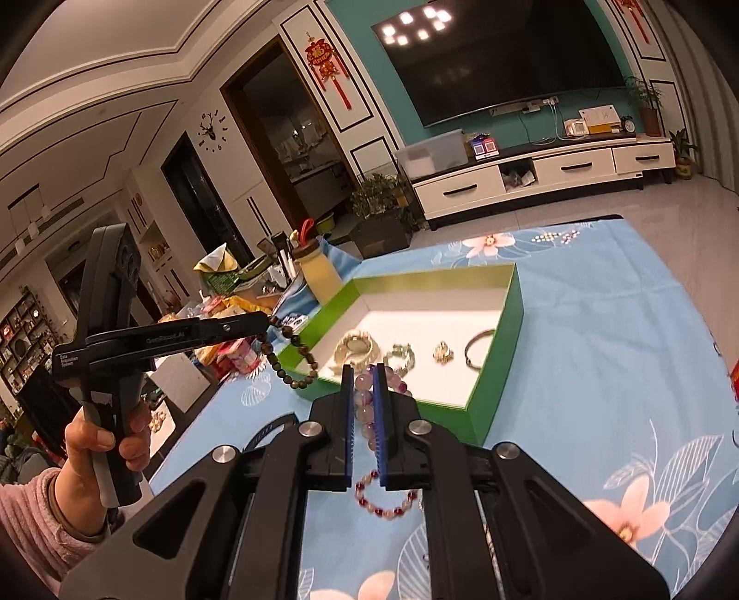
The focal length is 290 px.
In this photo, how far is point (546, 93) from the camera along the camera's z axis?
1.228m

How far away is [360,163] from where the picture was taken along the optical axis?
213.4 cm

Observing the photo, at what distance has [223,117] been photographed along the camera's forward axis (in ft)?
7.337

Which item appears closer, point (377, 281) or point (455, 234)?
point (377, 281)

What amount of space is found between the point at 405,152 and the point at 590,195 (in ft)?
4.298

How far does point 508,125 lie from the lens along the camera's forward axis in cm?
155.0

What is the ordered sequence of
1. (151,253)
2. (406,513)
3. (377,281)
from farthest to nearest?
(151,253)
(377,281)
(406,513)

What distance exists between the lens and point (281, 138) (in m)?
3.775

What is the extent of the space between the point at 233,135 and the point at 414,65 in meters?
1.909

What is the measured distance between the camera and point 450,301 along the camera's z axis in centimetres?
39.3

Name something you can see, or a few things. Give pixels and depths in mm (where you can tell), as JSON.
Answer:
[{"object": "brown bead bracelet", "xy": [295, 360]}, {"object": "green box", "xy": [500, 318], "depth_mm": 242}, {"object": "pale pink bead bracelet", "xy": [364, 406]}]

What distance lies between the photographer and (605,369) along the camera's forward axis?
203mm

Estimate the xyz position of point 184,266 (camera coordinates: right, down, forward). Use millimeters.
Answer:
(-2502, -477, 3363)

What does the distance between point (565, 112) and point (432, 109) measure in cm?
98.7

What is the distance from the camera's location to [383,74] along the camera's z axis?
161.4 centimetres

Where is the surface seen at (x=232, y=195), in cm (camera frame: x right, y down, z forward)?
(-151.7, -119.2, 283.7)

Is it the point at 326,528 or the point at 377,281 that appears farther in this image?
the point at 377,281

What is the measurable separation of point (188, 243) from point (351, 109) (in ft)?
9.538
